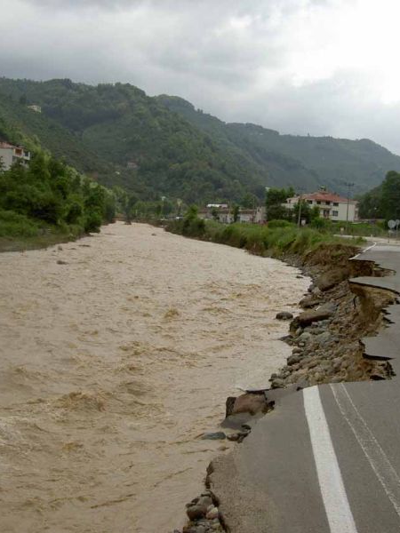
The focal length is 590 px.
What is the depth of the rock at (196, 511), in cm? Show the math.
Edges: (186, 513), (207, 510)
Physical size ≈ 16.6 cm
Size in pixels = √((207 - 186)² + (513 - 510)²) = 21 px
Depth = focal length · physical size / size in pixels = 590 · 16.6 / 21 = 466.4 cm
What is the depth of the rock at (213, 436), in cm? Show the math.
Edges: (200, 436), (226, 435)
Physical size ≈ 30.5 cm
Size in pixels = √((226 - 200)² + (436 - 435)²) = 26 px
Depth = focal length · physical size / size in pixels = 590 · 30.5 / 26 = 692.1 cm
